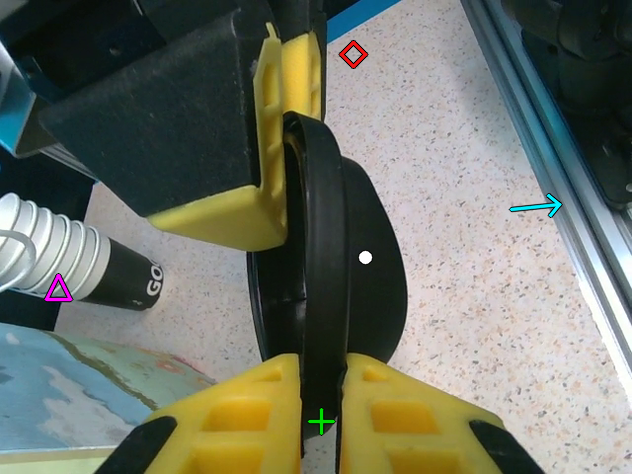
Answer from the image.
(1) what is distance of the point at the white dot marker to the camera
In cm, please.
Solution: 11.0
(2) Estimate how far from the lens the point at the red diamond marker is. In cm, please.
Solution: 48.2
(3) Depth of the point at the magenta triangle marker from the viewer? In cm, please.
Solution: 39.3
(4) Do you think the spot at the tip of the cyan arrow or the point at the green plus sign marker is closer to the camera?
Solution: point at the green plus sign marker
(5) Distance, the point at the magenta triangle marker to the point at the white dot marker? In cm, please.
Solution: 40.1
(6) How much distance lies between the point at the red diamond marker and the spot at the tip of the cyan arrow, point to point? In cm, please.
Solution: 31.6
